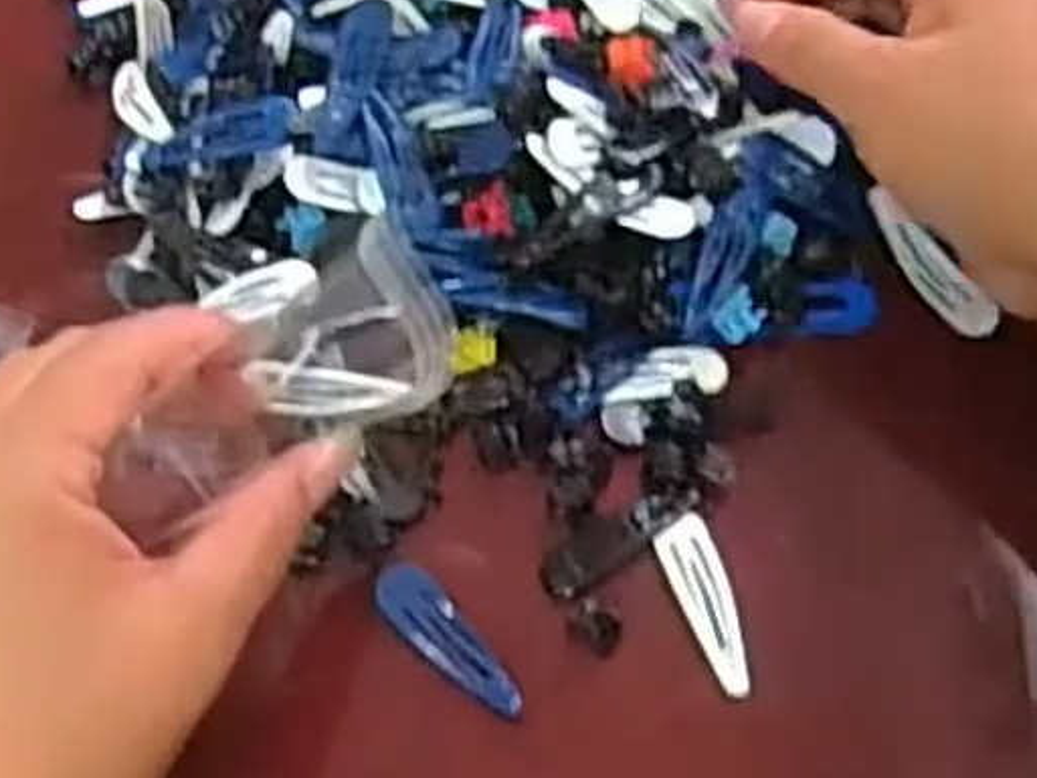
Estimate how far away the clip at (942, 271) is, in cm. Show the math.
Opposite edges: (866, 195), (994, 334)
Physical size ~ 5.0 cm
Apparent size = sqrt((994 - 866)**2 + (334 - 195)**2) = 189 px
Focal length ~ 1480 px
Depth = focal length * physical size / apparent size = 1480 * 5.0 / 189 = 39.2 cm
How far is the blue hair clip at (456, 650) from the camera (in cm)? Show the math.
Opposite edges: (386, 565), (513, 720)
Physical size ~ 4.9 cm
Apparent size = sqrt((513 - 386)**2 + (720 - 565)**2) = 200 px
Depth = focal length * physical size / apparent size = 1480 * 4.9 / 200 = 36.3 cm
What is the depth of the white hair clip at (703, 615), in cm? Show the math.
Opposite edges: (673, 521), (748, 695)
Physical size ~ 4.7 cm
Apparent size = sqrt((748 - 673)**2 + (695 - 521)**2) = 189 px
Depth = focal length * physical size / apparent size = 1480 * 4.7 / 189 = 36.8 cm
